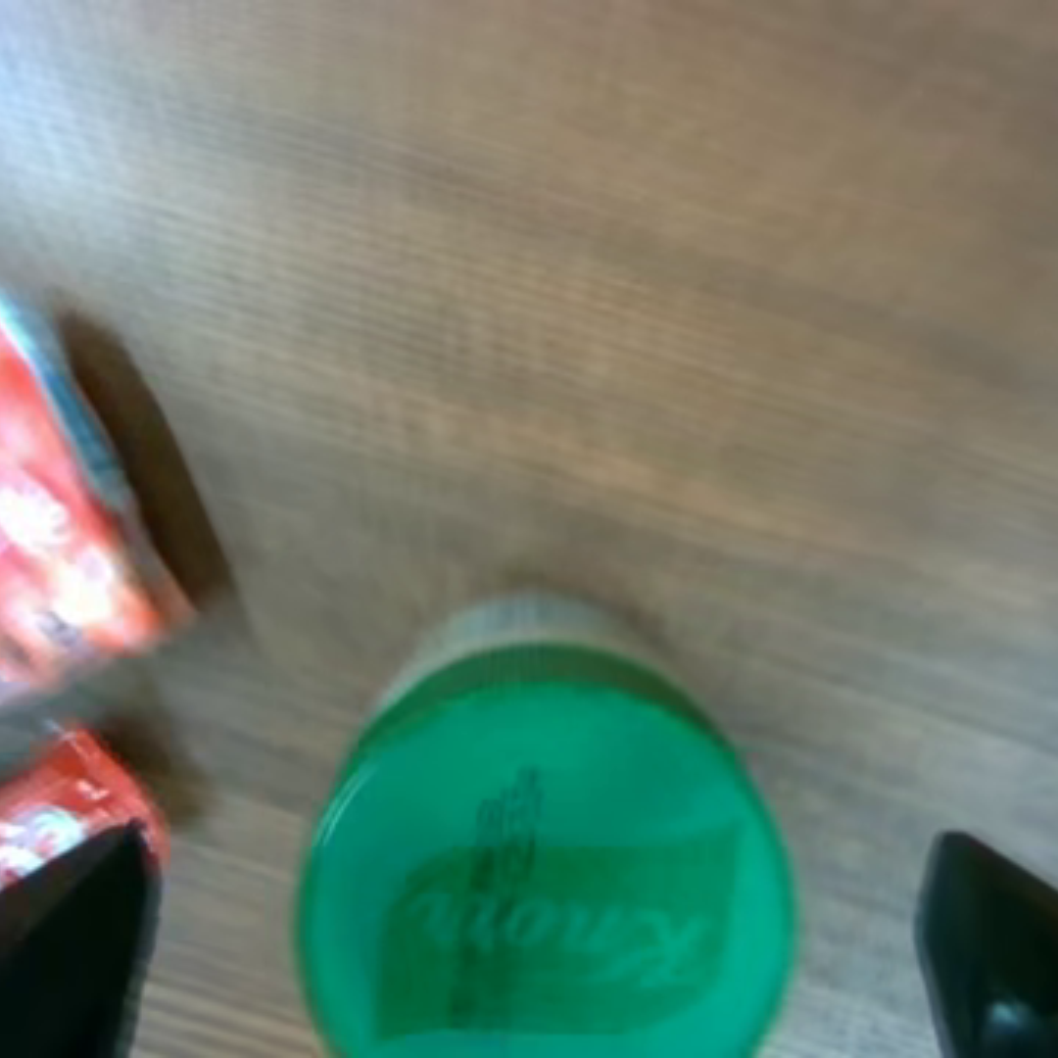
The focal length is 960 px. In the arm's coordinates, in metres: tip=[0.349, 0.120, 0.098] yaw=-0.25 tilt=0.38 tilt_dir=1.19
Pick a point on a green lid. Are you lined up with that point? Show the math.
Green lid: at (551, 900)
Going straight down, the gripper lands at: (528, 802)
Offset right in the picture ~ 0.002 m
Offset up in the picture ~ -0.013 m
Picture right, in the arm's axes = (cos(yaw), sin(yaw)) = (cos(-0.25), sin(-0.25)) = (0.969, -0.247)
Picture up, in the arm's axes = (-sin(yaw), cos(yaw)) = (0.247, 0.969)
Move = offset right * picture right + offset up * picture up = 0.002 * (0.969, -0.247) + (-0.013) * (0.247, 0.969) = (-0.001, -0.013) m
Goal = tip + move = (0.349, 0.120) + (-0.001, -0.013) = (0.348, 0.107) m
Length of the move = sqrt((-0.001)**2 + (-0.013)**2) = 0.013 m
Lined up (within 0.02 m)? 0.013 < 0.02, so yes
